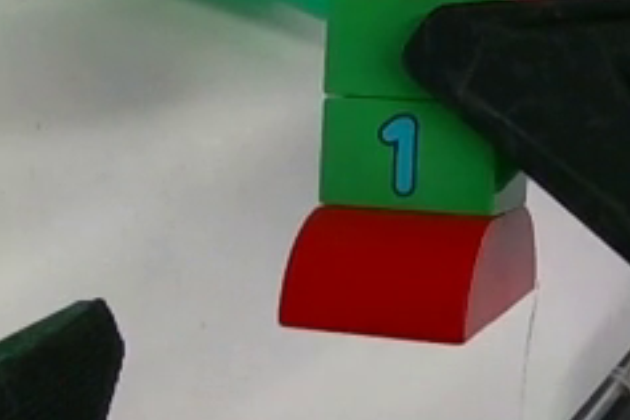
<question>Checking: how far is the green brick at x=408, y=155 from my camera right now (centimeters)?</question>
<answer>About 16.7 centimeters.</answer>
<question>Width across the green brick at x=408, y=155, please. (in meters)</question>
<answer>About 0.017 meters.</answer>
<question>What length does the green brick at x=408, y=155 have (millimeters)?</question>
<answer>About 30 millimeters.</answer>
